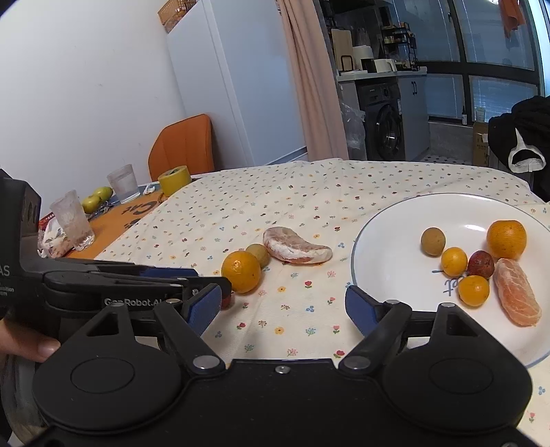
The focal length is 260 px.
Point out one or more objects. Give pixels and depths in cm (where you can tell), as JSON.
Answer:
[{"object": "dark red fruit", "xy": [481, 263], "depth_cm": 16.2}, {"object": "white plate", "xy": [378, 220], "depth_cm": 23.0}, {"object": "brownish round fruit", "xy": [433, 241], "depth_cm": 20.6}, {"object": "yellow tape roll", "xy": [174, 179], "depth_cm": 56.1}, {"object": "peeled segment", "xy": [517, 292]}, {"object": "orange chair", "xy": [182, 144], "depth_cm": 116.7}]

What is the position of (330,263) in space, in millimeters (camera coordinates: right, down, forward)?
(47, 35, 252)

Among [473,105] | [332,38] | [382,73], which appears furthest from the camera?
[473,105]

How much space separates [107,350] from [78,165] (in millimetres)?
1408

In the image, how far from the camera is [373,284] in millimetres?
183

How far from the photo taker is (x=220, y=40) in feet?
2.615

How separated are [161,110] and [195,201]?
105.9cm

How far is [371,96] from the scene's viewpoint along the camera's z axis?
4.766 ft

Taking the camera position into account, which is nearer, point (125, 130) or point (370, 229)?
point (370, 229)

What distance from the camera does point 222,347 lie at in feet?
0.627

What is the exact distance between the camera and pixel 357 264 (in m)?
0.187

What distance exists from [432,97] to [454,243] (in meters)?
2.679

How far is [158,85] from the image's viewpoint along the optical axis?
3.759 feet

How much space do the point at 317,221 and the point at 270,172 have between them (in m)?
0.245

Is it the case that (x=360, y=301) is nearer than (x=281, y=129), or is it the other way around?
(x=360, y=301)

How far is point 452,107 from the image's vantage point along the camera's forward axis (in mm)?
1961

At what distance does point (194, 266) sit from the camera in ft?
0.979

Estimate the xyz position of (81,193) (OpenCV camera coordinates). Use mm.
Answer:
(-1043, -176, 1020)
